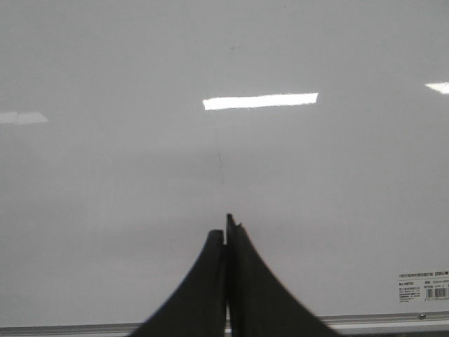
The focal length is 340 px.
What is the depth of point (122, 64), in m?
0.304
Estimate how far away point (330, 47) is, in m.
0.297
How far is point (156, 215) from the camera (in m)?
0.318
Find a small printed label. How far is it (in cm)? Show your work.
Location: (429, 286)
Endpoints: (423, 272), (425, 301)
Size in the image = sqrt((425 - 423)**2 + (301 - 272)**2) = 29 px
True size ~ 2.8 cm
Distance from the camera = focal length * true size / size in the image = 340 * 2.8 / 29 = 32.8 cm
